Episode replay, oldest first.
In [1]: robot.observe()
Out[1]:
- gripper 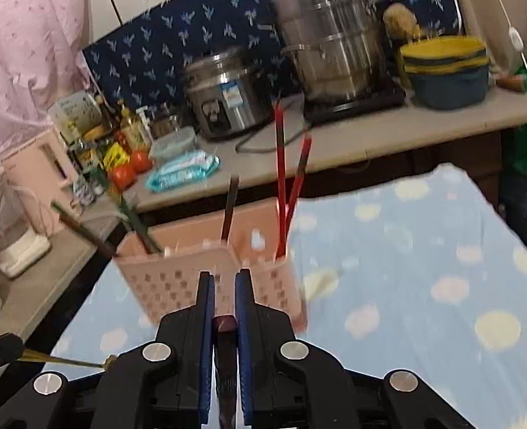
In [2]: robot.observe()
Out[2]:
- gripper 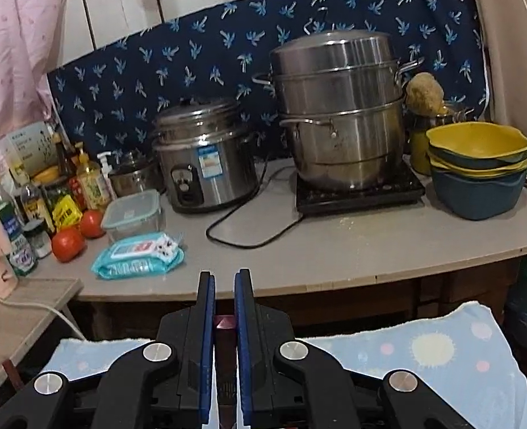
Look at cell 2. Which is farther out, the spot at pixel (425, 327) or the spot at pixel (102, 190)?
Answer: The spot at pixel (102, 190).
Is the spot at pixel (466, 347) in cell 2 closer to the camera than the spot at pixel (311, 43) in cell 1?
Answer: Yes.
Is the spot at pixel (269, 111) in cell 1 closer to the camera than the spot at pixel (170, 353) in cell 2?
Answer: No.
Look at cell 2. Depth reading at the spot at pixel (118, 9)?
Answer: 1007 mm.
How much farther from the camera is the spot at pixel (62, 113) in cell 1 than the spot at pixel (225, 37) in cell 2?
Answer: 191 mm.
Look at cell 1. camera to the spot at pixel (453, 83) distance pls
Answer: 683 mm.
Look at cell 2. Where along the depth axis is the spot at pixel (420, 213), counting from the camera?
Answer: 685 mm.
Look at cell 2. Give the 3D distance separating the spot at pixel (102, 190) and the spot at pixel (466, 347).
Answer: 1017 mm.
